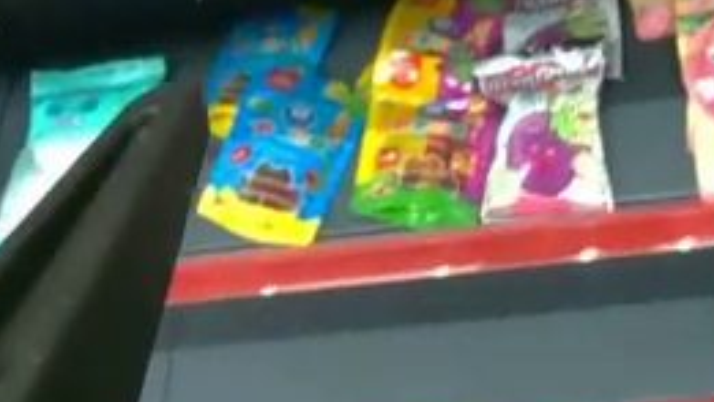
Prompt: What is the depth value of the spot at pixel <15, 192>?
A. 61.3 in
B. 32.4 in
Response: B.

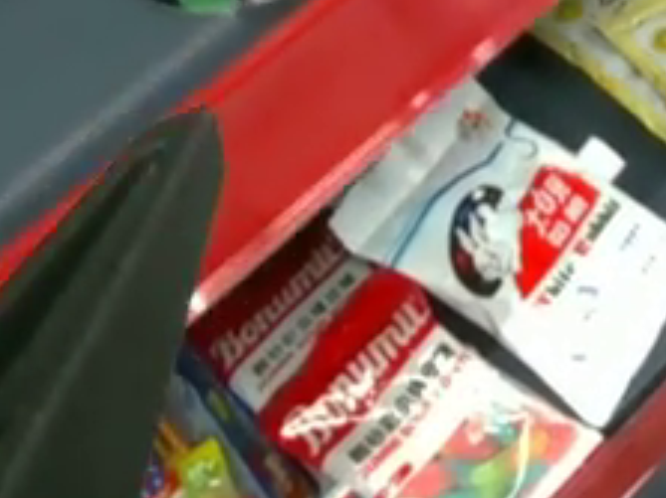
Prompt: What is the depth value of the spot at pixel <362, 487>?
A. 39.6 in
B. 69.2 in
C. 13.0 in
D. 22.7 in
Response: D.

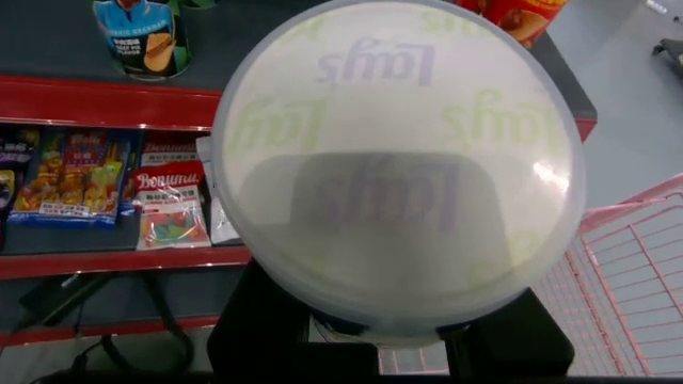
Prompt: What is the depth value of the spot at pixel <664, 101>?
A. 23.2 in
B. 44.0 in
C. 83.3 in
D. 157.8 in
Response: C.

